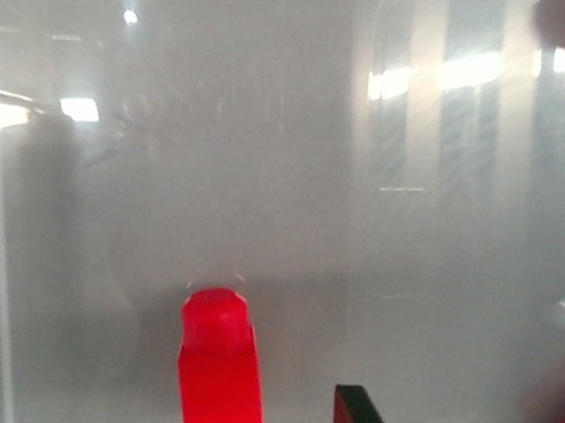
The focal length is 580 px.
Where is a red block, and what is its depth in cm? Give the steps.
Location: (218, 365)
Edges: (179, 371), (257, 364)
Span in the image = sqrt((257 - 179)**2 + (371 - 364)**2) = 78 px
Physical span ~ 2.9 cm
Depth = focal length * physical span / span in the image = 580 * 2.9 / 78 = 21.6 cm
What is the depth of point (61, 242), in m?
0.250
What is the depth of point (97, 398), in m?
0.258
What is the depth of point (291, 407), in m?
0.253
